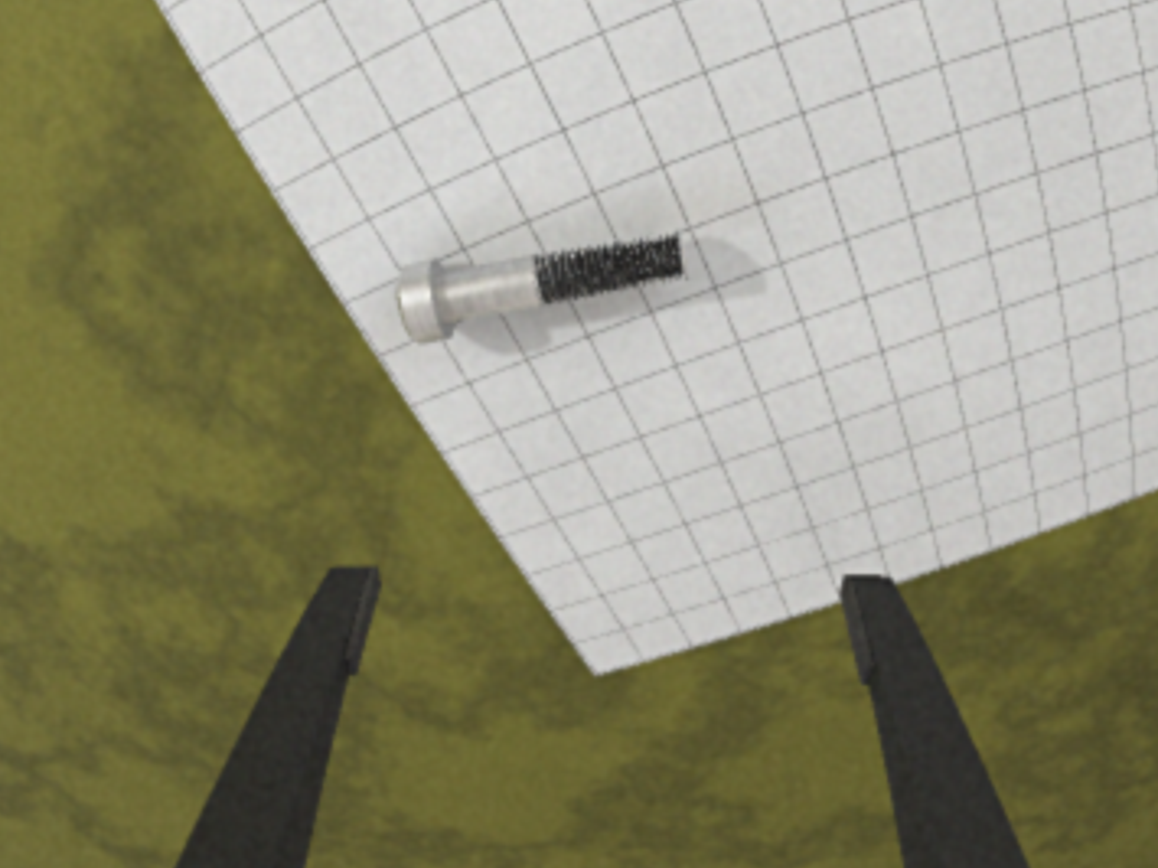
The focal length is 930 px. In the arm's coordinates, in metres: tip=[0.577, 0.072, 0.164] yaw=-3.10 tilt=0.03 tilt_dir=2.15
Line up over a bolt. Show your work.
Bolt: at (526, 282)
Where the gripper would land: (608, 291)
Error right in the image ≈ -0.018 m
Error up in the image ≈ 0.010 m
Image right, in the arm's axes = (cos(yaw), sin(yaw)) = (cos(-3.10), sin(-3.10)) = (-0.999, -0.042)
Image up, in the arm's axes = (-sin(yaw), cos(yaw)) = (0.042, -0.999)
Move = error right × image right + error up × image up = -0.018 × (-0.999, -0.042) + 0.010 × (0.042, -0.999) = (0.018, -0.009) m
New position = tip + move = (0.577, 0.072) + (0.018, -0.009) = (0.595, 0.063) m
Length of the move = √(0.018² + (-0.009)²) = 0.02012 m
Lined up to begin with (within 0.02 m)? 0.02012 ≥ 0.02, so no
